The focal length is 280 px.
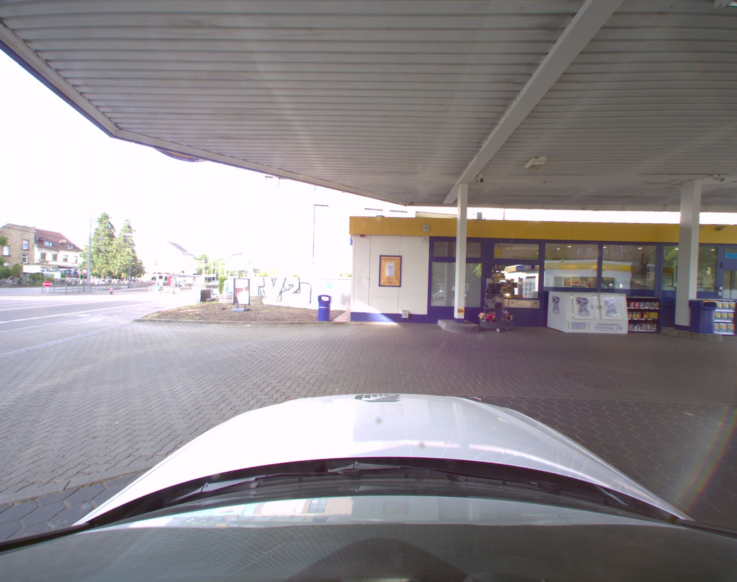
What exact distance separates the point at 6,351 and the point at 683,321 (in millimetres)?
18348

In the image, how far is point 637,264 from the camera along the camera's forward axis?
46.0 ft

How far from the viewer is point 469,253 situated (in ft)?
30.7

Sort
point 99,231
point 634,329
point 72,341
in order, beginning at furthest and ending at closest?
1. point 99,231
2. point 634,329
3. point 72,341

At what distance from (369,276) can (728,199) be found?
13.0m

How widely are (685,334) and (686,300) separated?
3.53 feet

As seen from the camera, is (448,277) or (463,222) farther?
(448,277)

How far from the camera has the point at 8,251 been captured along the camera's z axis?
57446 millimetres

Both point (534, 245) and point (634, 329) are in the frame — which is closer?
point (634, 329)

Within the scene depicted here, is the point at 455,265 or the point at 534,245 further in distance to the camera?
the point at 534,245

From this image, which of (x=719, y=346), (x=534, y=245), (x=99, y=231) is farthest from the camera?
(x=99, y=231)

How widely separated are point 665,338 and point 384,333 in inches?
310

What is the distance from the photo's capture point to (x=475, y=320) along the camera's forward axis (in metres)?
9.30

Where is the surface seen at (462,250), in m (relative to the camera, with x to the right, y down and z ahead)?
(2.70, -1.16, 8.38)

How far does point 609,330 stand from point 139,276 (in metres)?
86.3

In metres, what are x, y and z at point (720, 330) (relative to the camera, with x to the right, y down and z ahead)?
(10.78, 1.27, 8.57)

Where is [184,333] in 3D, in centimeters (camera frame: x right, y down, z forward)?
(-587, 136, 857)

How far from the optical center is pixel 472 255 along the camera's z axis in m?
9.35

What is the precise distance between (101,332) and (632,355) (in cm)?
1477

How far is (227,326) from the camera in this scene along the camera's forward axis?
9667mm

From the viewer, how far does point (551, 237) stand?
9053mm

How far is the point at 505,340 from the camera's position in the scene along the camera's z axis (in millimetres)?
7087

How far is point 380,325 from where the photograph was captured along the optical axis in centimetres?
905
